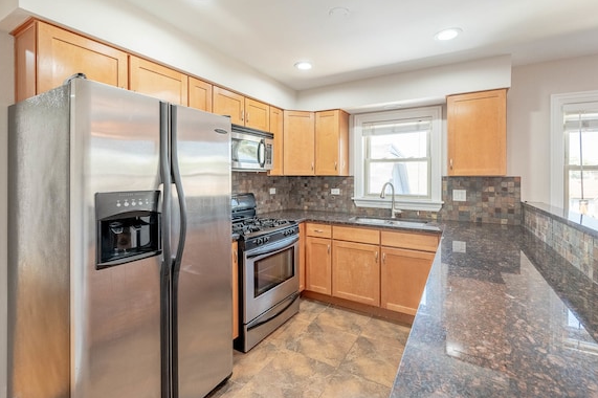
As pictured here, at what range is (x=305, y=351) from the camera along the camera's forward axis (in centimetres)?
231

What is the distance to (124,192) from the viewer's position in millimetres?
1340

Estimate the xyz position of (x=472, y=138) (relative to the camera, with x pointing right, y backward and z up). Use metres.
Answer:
(1.61, -2.63, 0.56)

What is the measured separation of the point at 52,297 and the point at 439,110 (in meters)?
3.42

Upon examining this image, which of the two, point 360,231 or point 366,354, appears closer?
point 366,354

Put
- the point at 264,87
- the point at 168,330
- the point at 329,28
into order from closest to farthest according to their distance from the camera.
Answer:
the point at 168,330 → the point at 329,28 → the point at 264,87

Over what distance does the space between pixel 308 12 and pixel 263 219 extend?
1.89 meters

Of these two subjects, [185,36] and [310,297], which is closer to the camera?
[185,36]

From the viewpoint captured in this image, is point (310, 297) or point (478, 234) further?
point (310, 297)

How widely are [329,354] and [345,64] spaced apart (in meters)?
2.58

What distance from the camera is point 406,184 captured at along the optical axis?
3.31 m

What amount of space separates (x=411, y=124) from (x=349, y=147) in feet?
2.49

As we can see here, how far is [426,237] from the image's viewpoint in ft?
8.55

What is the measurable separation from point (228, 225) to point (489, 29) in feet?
7.73

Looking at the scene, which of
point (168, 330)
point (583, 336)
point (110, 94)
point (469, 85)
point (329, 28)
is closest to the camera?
point (583, 336)

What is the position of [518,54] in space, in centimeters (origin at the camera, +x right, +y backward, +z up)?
(194, -249, 127)

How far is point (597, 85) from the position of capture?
2.47 metres

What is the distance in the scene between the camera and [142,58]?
2.01 metres

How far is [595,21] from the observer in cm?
196

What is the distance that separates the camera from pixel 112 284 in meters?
1.32

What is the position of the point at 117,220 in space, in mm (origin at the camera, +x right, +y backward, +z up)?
(-822, -1358, -97)

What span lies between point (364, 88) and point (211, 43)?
1627mm

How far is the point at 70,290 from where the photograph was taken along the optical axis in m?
1.23
